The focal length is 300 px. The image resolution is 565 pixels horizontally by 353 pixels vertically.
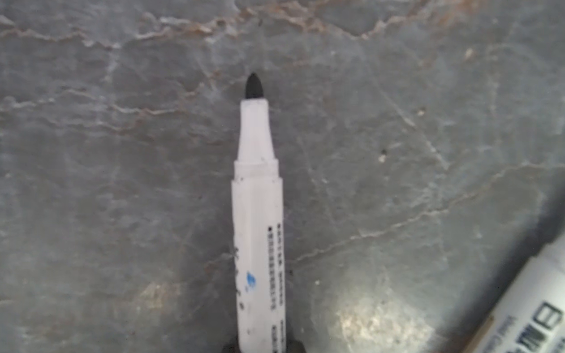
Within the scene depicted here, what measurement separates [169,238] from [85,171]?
3.0 cm

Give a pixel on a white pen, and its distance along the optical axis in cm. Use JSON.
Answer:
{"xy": [257, 229], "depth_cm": 7.7}

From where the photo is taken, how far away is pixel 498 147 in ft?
0.302

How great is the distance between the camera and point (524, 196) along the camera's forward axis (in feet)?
0.312

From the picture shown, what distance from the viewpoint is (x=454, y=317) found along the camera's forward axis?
10.0 centimetres

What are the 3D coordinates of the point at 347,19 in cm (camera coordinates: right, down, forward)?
(1.7, -3.9, 8.4)

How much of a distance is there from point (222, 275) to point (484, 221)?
8.0cm

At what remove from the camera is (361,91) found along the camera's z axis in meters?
0.086

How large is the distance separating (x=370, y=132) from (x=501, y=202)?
44mm

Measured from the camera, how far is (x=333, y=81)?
8.5 cm

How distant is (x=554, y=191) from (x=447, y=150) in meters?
0.035

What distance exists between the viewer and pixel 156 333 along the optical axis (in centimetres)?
9.1

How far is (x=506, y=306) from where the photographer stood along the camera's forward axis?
0.094 metres

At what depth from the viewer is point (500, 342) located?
92 mm

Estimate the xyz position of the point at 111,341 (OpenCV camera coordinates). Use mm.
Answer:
(-55, 49, 90)
